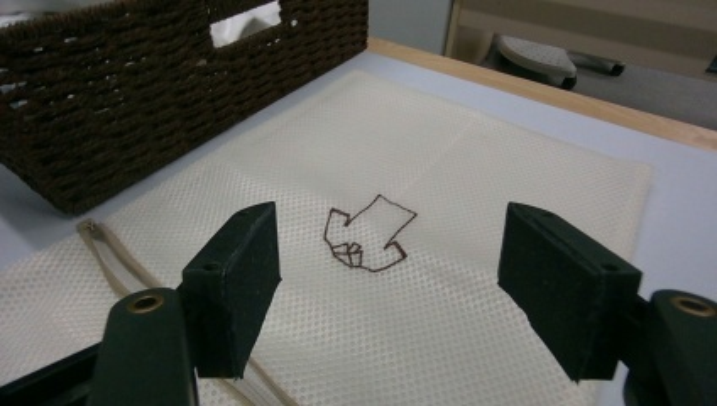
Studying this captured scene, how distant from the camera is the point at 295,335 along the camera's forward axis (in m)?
0.19

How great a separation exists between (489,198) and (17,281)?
305 mm

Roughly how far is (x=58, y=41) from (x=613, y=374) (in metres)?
0.29

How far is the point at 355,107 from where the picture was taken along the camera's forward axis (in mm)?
358

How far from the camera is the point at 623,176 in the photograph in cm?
29.0

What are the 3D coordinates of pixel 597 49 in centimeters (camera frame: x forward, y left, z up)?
(115.4, -76.4, 48.9)

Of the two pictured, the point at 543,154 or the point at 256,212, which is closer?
the point at 256,212

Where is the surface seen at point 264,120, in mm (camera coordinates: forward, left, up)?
(344, 87, 78)

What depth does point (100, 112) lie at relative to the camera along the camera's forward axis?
0.792 feet

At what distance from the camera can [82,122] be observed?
23.6 cm

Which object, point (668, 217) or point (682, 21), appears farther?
point (682, 21)

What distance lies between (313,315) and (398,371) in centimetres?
5.3

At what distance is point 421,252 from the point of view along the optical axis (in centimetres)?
23.2

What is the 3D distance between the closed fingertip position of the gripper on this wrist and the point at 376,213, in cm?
14.4

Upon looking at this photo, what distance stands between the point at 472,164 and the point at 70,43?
0.28 m

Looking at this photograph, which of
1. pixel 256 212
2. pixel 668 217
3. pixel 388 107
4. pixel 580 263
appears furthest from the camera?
pixel 388 107

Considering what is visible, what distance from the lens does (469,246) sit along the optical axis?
0.776ft

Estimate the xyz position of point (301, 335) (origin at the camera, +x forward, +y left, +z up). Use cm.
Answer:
(19.2, 2.9, -6.9)

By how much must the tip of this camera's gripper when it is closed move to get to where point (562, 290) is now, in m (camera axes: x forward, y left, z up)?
(-0.035, -0.035, -0.010)

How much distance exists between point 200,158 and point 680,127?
467 millimetres

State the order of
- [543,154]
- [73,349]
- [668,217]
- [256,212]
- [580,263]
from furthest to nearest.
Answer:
[543,154], [668,217], [73,349], [256,212], [580,263]

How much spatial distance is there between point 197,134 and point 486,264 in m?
0.25

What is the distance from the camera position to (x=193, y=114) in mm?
299

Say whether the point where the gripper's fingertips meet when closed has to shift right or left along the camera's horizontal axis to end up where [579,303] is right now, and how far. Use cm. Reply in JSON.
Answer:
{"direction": "right", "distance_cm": 3.5}

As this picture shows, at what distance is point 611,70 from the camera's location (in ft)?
5.61

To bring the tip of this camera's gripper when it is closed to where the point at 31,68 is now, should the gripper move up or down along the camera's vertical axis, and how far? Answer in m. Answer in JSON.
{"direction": "up", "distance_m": 0.084}

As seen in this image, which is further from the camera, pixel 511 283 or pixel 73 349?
pixel 73 349
